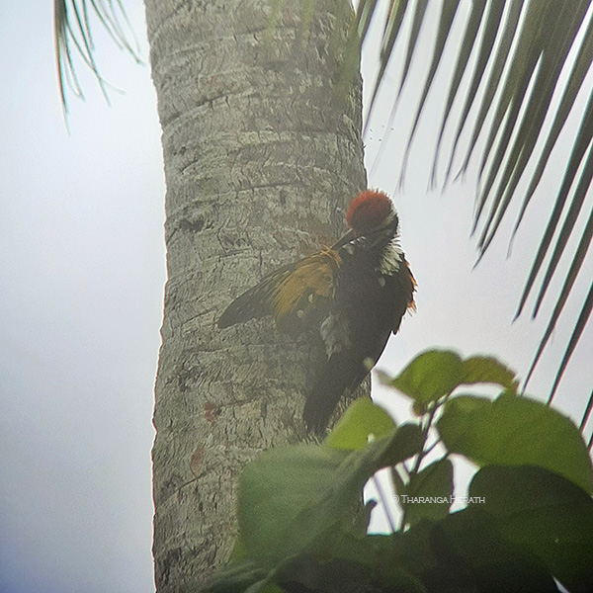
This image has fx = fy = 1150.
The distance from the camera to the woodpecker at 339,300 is 101.8cm.
